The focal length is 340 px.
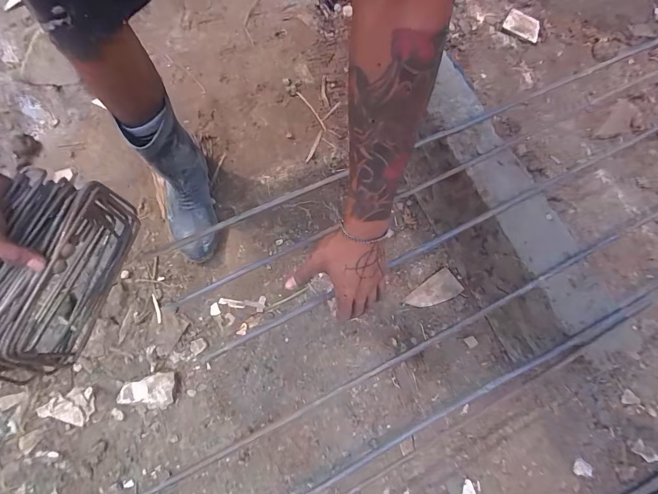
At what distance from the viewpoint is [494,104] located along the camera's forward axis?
902 mm

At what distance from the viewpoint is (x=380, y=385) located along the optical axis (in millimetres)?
680

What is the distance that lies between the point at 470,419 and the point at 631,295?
0.472 metres

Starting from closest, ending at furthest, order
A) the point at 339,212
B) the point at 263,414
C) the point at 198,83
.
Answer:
1. the point at 263,414
2. the point at 339,212
3. the point at 198,83

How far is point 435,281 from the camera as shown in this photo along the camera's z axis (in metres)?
0.735

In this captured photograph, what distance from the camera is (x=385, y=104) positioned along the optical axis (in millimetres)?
278

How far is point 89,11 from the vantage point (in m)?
0.362

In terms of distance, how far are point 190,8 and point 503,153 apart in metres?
0.892

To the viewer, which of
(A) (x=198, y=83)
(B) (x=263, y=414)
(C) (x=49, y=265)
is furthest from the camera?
(A) (x=198, y=83)

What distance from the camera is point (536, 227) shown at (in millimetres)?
552

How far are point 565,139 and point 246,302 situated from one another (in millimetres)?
874

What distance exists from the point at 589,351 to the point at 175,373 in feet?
2.347

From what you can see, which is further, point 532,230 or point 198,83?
point 198,83

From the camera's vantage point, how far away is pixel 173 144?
1.942 ft

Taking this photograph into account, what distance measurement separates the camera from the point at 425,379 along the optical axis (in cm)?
69.2

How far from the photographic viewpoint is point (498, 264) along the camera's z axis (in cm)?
59.6

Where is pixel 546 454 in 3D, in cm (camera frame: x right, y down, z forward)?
(42.4, 40.5, 66.7)

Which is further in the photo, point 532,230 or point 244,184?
point 244,184

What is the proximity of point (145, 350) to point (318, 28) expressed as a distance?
2.922 feet

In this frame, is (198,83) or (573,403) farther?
(198,83)

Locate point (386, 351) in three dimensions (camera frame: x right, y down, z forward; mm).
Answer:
(116, 211, 692)

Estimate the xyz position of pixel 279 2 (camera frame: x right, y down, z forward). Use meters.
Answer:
(-0.135, -0.666, 0.930)

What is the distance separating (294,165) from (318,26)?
1.396 ft
